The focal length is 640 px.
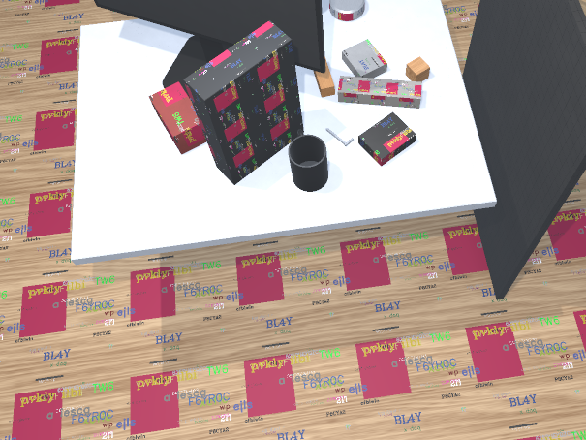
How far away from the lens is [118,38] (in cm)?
156.6

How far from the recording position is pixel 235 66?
112.4cm

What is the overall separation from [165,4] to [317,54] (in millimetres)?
334

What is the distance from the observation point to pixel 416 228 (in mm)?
2005

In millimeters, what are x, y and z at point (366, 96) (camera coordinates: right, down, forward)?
(162, -271, 1398)

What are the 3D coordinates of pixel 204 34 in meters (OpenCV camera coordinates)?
(-0.184, -0.391, 1.371)

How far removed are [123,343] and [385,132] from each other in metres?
1.056

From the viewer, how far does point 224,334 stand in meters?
1.912

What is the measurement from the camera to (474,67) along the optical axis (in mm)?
1786

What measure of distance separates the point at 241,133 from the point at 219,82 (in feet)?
0.493

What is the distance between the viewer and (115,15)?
249.8 cm

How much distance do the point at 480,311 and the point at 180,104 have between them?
106.8 centimetres

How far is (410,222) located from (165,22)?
992mm

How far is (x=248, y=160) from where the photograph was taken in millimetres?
1329

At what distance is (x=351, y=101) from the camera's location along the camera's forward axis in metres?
1.423

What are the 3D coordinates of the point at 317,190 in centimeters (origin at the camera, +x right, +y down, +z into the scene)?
(5.1, -6.2, 134.0)

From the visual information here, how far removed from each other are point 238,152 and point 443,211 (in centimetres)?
43.5

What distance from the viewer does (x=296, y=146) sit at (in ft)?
4.278
